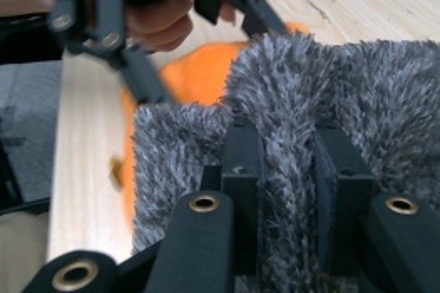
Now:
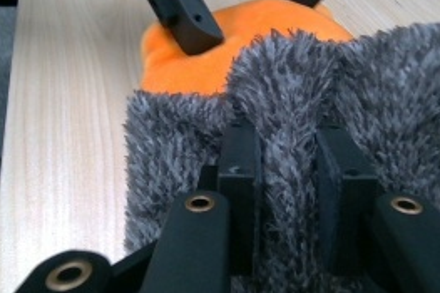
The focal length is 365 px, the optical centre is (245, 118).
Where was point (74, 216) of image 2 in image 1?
[112, 236]
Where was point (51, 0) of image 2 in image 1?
hidden
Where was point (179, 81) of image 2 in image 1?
hidden
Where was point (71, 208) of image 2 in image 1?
[109, 229]
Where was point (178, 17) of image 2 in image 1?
moved
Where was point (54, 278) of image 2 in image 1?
on the gripper
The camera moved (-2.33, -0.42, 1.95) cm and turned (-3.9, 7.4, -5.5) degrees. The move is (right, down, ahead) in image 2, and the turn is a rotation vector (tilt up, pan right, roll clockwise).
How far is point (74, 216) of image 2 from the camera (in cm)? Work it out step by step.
Match in image 1: (112, 236)
Lens distortion: small
With the camera's turn undone = (112, 236) rotated by (3.9, -7.4, 5.5) degrees = (49, 199)
Parallax in x = 49 − 74 = -25 px
Pixels from centre = 49 − 245 = -196 px
Depth = (focal length × move right − pixels from centre × move ahead) / parallax = (365 × (-2.33) − (-196) × 1.95) / (-25) = (-850.45 − (-382.2)) / (-25) = -468.25 / (-25) = 18.7 cm
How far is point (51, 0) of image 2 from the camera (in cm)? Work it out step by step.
Match in image 1: hidden, so can't triangulate
Depth by eye ≈ 31.5 cm
